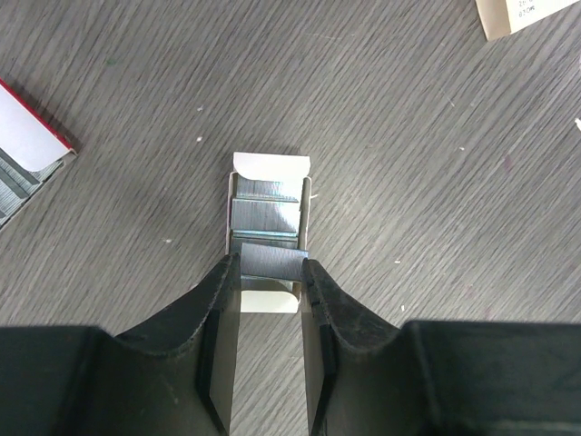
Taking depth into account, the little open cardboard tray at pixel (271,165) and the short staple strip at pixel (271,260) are 36 mm apart.
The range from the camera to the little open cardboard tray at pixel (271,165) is 144 mm.
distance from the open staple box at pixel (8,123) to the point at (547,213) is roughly 223 mm
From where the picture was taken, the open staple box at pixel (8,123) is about 130 mm away.
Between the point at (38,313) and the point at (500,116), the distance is 215 mm.
